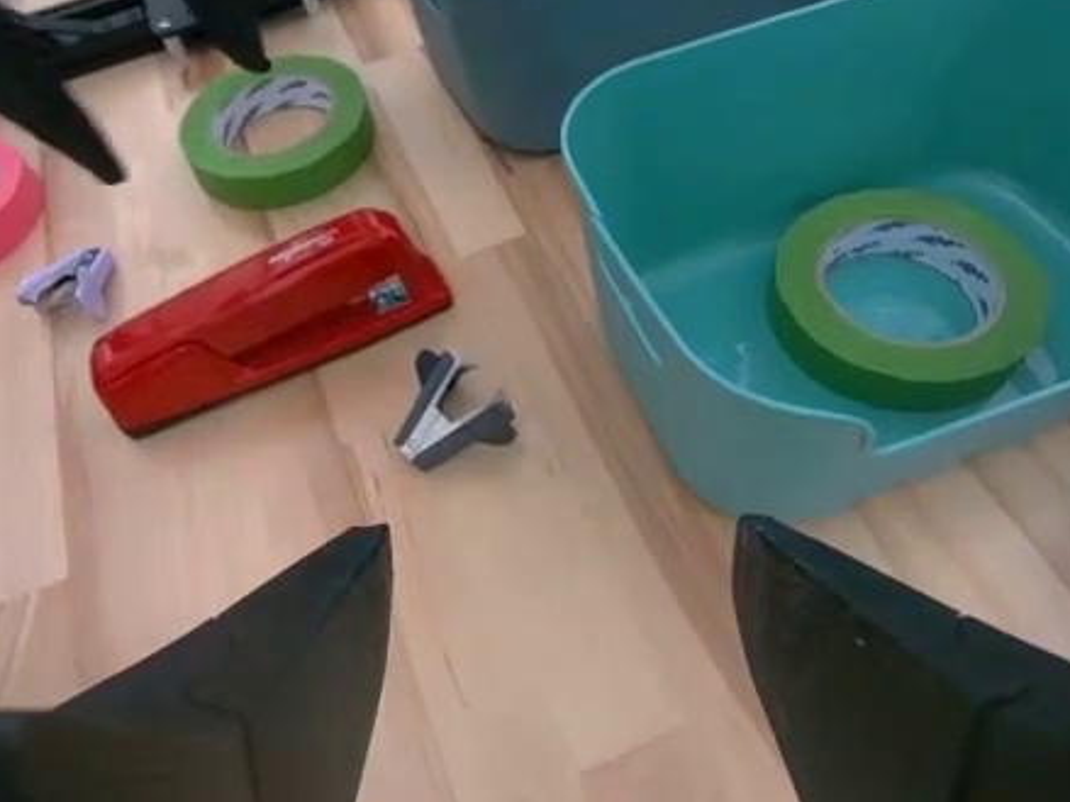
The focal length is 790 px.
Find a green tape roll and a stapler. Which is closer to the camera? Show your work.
Green tape roll: pixel (895, 374), depth ≈ 34.5 cm
Stapler: pixel (342, 283), depth ≈ 38.5 cm
Comparison: 34.5 < 38.5
Closer to the camera: green tape roll
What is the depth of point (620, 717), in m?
0.307
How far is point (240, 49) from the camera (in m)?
0.280
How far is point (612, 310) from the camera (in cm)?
33.4
